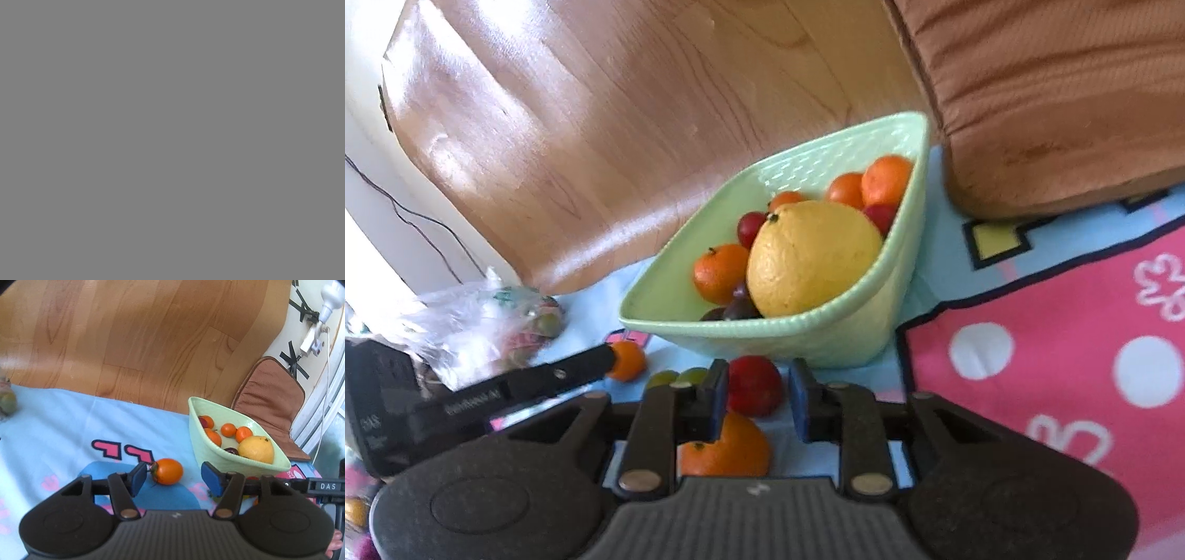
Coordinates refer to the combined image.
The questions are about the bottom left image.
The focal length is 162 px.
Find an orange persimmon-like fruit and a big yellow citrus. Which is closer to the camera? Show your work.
Orange persimmon-like fruit: at (167, 471), depth ≈ 16.2 cm
Big yellow citrus: at (256, 449), depth ≈ 22.3 cm
Depths: 16.2 < 22.3
Closer to the camera: orange persimmon-like fruit
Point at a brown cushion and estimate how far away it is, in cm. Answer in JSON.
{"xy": [271, 409], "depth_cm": 47.5}
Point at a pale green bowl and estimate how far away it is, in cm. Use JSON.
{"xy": [218, 454], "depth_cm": 17.8}
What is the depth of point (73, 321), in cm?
21.1
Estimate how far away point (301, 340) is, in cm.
34.9
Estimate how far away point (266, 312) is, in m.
0.260
